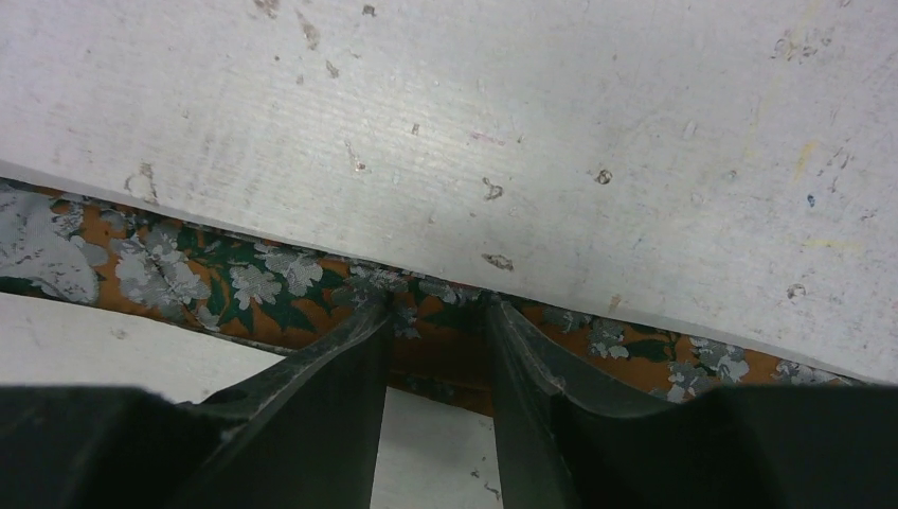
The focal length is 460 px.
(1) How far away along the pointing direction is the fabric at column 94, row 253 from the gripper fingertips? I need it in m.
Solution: Approximately 0.017 m
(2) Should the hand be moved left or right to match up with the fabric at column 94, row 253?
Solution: Left
